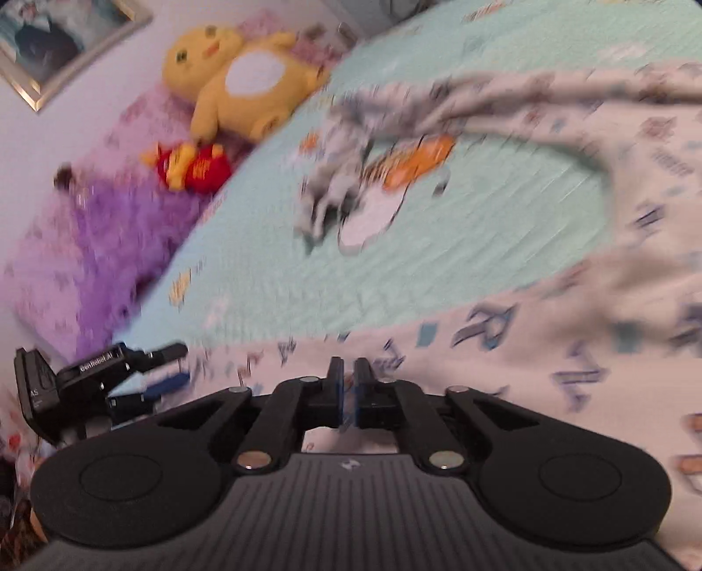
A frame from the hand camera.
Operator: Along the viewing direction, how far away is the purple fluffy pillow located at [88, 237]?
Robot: Approx. 74.8 cm.
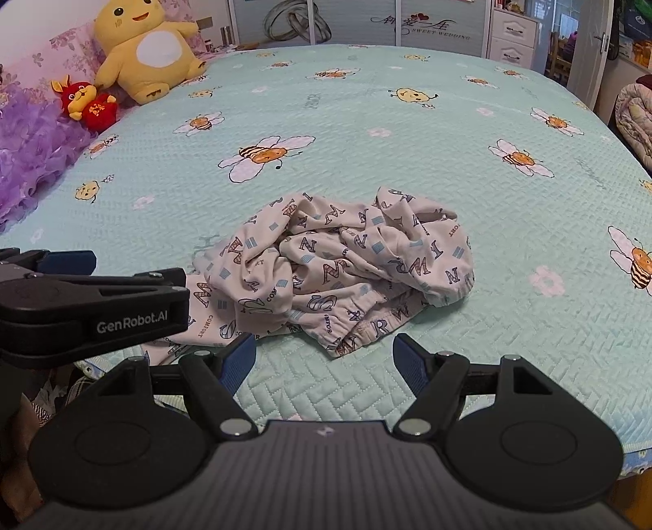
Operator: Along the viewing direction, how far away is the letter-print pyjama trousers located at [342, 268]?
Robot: Approx. 29.0 cm.
